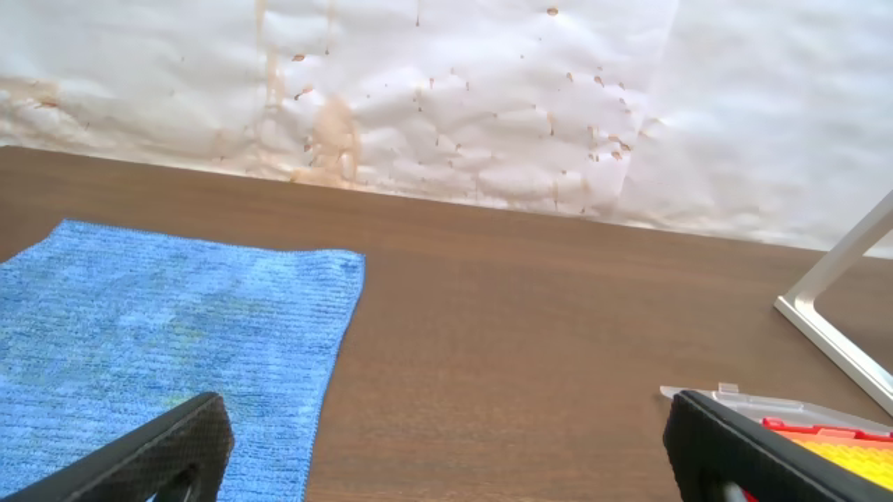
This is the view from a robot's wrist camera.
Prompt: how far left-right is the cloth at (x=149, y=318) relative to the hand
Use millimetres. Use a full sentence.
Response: The side-to-side move that centers the gripper on the cloth at (x=149, y=318) is 234 millimetres to the left.

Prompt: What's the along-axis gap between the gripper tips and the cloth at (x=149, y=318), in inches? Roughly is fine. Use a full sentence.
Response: The gripper's remaining advance to be level with the cloth at (x=149, y=318) is 8 inches.

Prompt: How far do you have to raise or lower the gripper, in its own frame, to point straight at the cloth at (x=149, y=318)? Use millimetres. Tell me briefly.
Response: Move the gripper 125 millimetres down.

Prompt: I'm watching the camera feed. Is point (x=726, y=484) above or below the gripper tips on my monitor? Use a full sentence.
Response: In the picture, point (x=726, y=484) is below the gripper tips.

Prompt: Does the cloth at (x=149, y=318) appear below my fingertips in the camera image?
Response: No.

